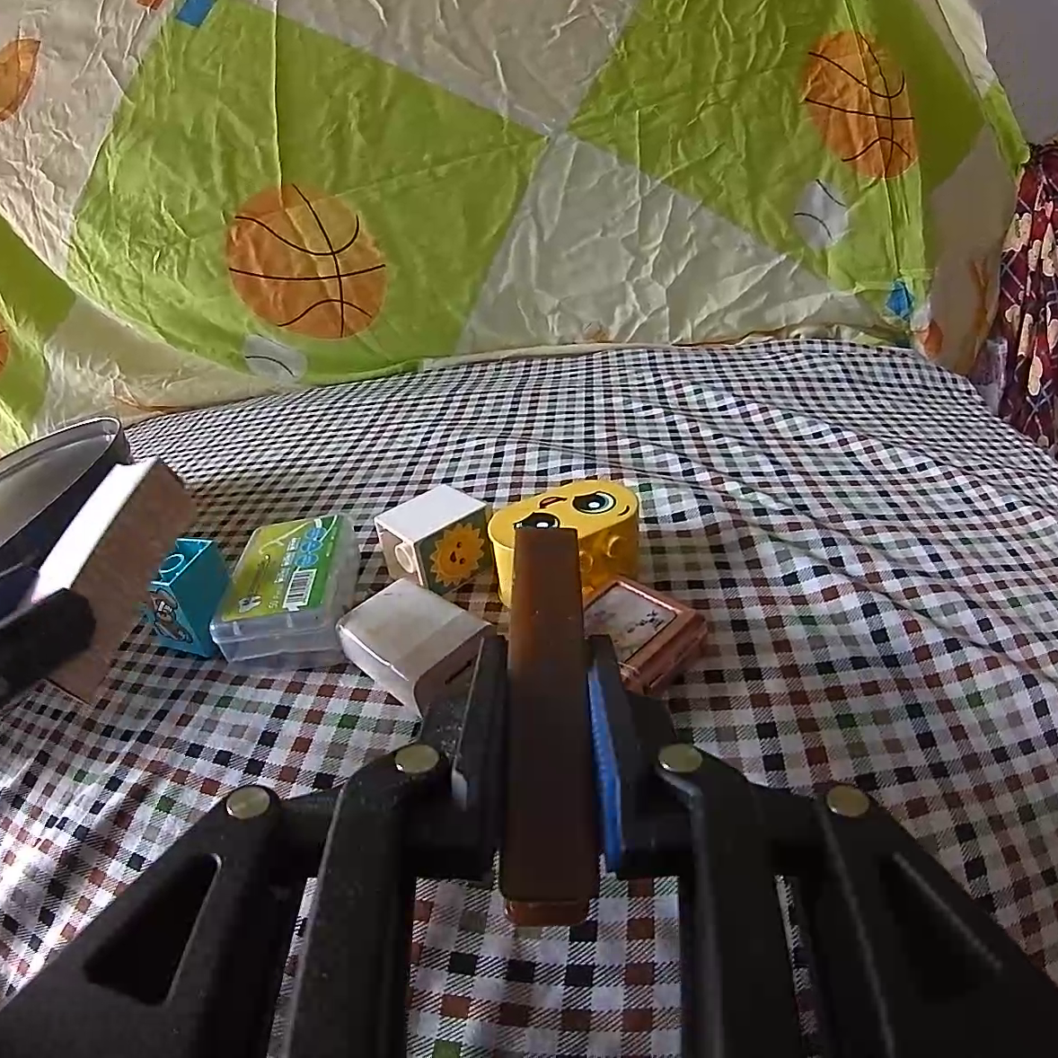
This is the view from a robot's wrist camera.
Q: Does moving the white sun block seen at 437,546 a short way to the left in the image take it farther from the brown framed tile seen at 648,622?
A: yes
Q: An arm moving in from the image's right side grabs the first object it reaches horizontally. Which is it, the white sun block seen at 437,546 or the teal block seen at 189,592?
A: the white sun block
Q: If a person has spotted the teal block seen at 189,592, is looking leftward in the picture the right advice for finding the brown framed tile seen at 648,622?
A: no
